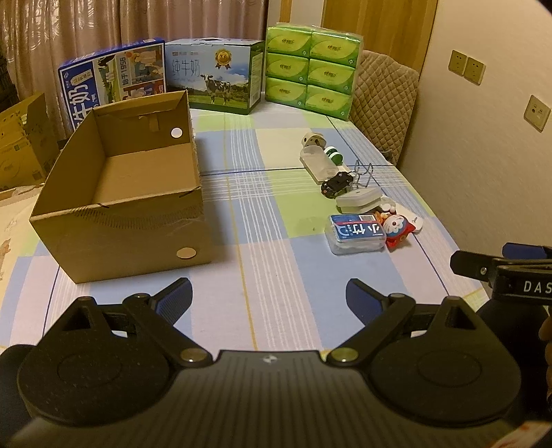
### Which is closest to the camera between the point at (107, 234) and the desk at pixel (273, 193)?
the point at (107, 234)

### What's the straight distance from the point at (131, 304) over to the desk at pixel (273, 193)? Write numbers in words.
three hundred eighty-one millimetres

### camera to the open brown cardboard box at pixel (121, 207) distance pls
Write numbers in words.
two hundred twenty-seven millimetres

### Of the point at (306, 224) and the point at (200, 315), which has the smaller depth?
the point at (200, 315)

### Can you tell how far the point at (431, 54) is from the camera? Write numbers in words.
seven hundred fifty-six millimetres

